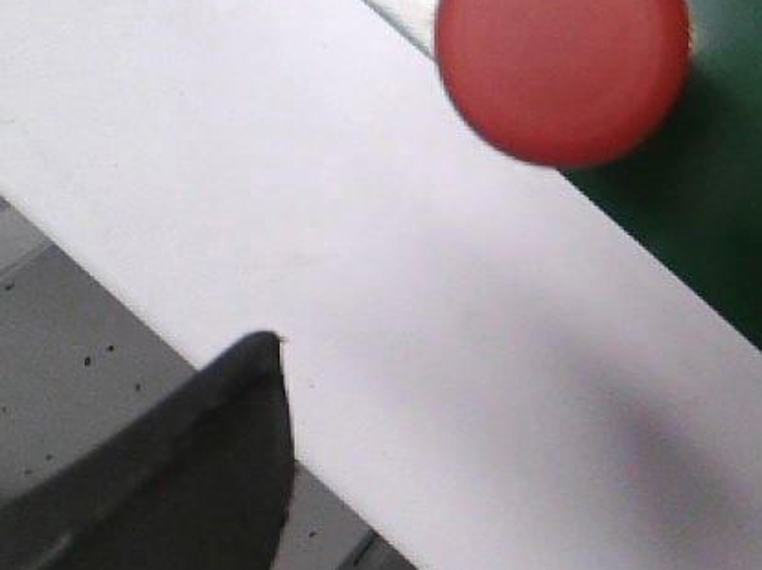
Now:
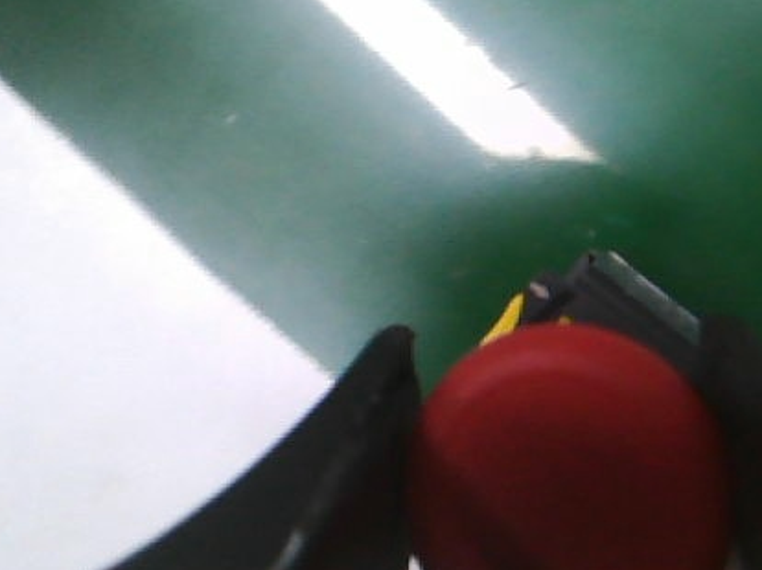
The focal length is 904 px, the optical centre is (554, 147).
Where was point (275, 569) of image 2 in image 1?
on the gripper
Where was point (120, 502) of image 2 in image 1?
[291, 287]
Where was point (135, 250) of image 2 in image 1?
[297, 50]
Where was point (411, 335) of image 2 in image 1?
on the gripper
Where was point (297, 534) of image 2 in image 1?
on the gripper
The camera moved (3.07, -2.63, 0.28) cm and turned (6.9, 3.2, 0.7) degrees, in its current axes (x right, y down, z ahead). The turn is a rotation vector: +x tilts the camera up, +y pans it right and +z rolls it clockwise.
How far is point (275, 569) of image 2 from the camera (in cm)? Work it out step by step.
In image 1: it moves with the camera, so can't triangulate
Depth by eye ≈ 6.6 cm
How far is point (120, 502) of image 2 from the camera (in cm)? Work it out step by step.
In image 1: (291, 287)
Lens distortion: small
With the camera's turn undone = (291, 287) rotated by (-6.9, -3.2, -0.7) degrees = (230, 409)
Parallax in x = 230 − 120 = 110 px
Pixels from centre = 230 − 554 = -324 px
Depth = (focal length × move right − pixels from centre × move ahead) / parallax = (904 × 3.07 − (-324) × 0.28) / 110 = (2775.28 − (-90.72)) / 110 = 2866 / 110 = 26.1 cm
